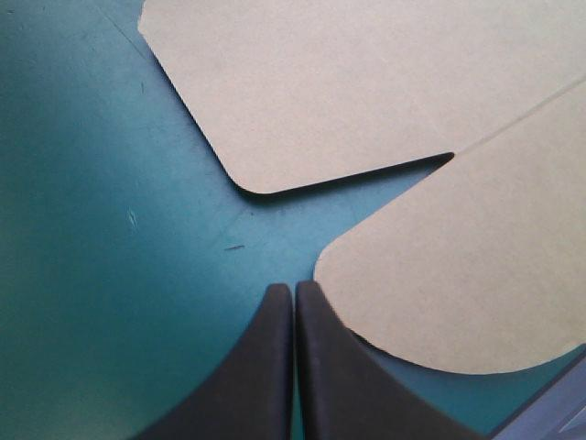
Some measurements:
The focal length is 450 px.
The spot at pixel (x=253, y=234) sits 22.1 centimeters from the camera.
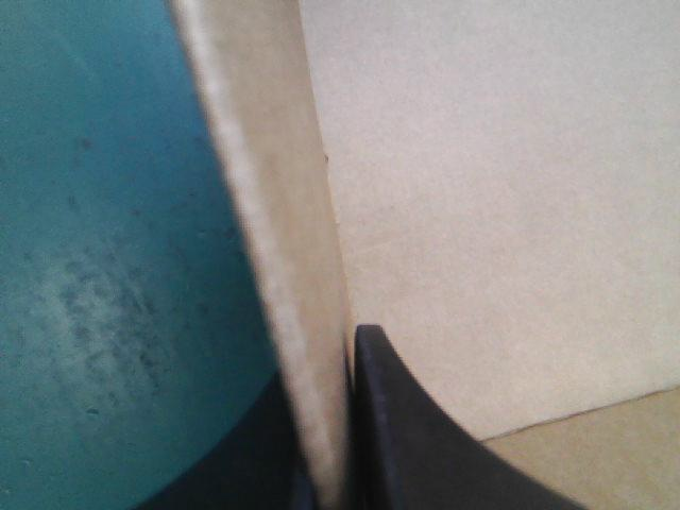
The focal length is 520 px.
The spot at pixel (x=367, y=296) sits 18.2 centimeters from the camera.
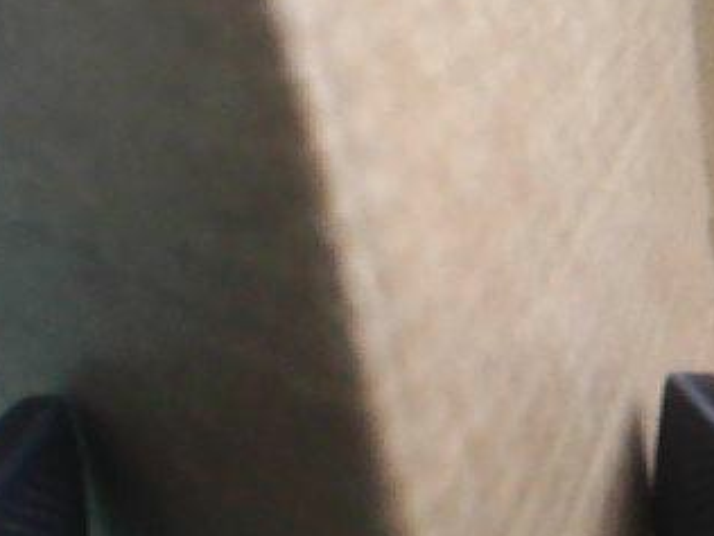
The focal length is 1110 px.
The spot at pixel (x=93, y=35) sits 8.3 centimeters from the camera.
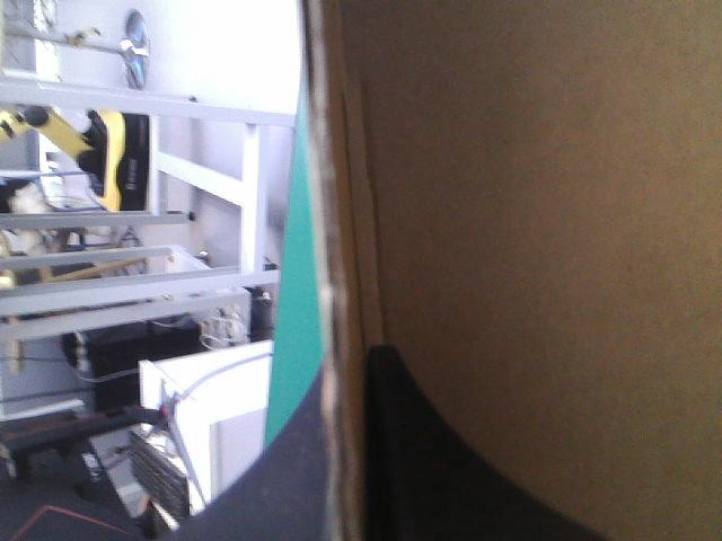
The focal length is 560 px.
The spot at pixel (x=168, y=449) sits 148.3 centimeters from the camera.
